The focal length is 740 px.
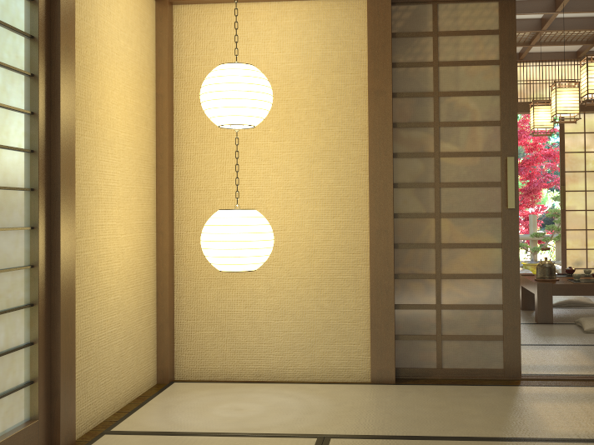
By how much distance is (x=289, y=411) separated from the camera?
366cm

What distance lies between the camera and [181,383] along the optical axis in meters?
4.30

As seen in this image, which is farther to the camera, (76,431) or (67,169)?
(76,431)

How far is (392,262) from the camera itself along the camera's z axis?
4.21 m

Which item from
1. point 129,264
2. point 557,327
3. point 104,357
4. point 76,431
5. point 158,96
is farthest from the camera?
point 557,327

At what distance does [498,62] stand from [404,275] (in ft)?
4.53

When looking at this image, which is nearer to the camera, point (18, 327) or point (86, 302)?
point (18, 327)

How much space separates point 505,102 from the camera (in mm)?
4268

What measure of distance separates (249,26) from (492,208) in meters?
1.80

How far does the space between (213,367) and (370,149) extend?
5.17 ft

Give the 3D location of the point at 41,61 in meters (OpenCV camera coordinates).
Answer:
(-1.01, -0.64, 2.97)

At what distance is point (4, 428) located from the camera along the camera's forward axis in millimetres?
2777

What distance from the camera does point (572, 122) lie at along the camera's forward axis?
6.73 meters

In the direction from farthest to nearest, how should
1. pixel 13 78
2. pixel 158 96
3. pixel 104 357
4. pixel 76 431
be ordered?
pixel 158 96 > pixel 104 357 > pixel 76 431 > pixel 13 78

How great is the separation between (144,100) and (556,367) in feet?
9.66

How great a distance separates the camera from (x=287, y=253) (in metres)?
4.34

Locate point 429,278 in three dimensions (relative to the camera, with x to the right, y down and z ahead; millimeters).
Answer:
(782, 333, 4352)

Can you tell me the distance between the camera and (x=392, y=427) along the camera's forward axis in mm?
3338

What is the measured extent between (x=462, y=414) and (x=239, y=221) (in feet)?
4.62

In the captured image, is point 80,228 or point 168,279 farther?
point 168,279

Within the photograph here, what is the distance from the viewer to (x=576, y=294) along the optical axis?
6.22 meters

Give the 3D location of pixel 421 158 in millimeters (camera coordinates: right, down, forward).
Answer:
(742, -379, 4355)

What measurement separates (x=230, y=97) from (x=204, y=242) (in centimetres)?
71
